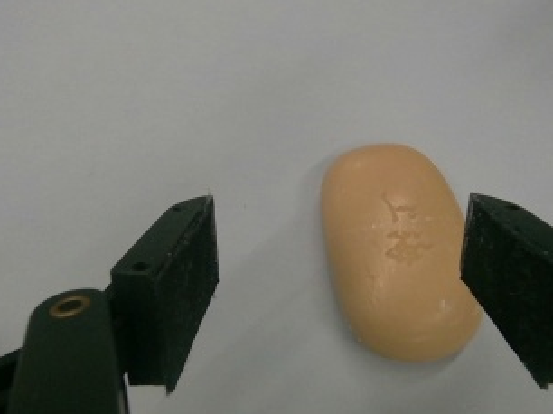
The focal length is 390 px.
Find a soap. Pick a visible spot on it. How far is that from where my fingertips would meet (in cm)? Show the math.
Where the fingertips would meet: pixel (333, 225), depth ≈ 11.4 cm
Soap: pixel (396, 248), depth ≈ 14.9 cm
Forward = object depth - fingertip depth = 14.9 - 11.4 = 3.5 cm
Right of the fingertips ≈ 2.7 cm
Down from the fingertips ≈ 1.1 cm
Distance = √(forward² + right² + down²) = √(3.5² + 2.7² + 1.1²) = 4.6 cm
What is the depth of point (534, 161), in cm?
19.3
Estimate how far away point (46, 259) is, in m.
0.177
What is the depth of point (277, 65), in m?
0.228
